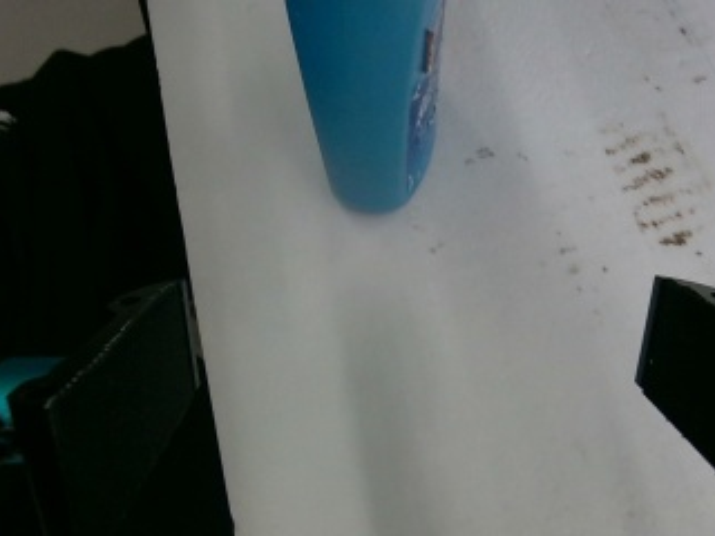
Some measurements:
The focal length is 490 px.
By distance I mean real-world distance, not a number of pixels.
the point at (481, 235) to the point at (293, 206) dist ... 0.098 meters
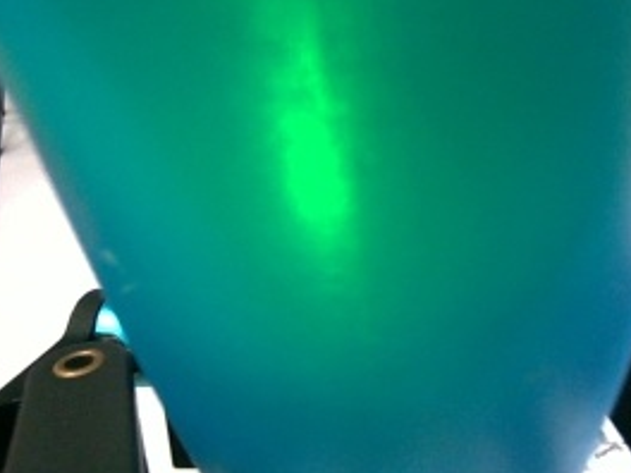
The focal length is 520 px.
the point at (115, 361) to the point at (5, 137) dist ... 0.271 meters
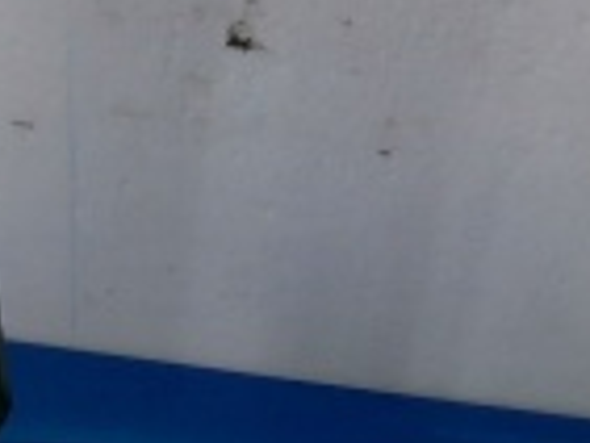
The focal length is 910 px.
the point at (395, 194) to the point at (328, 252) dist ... 0.023 meters
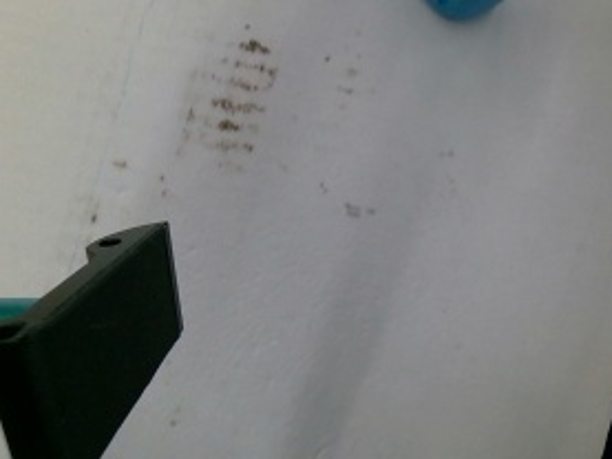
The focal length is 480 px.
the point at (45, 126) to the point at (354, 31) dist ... 0.175 meters
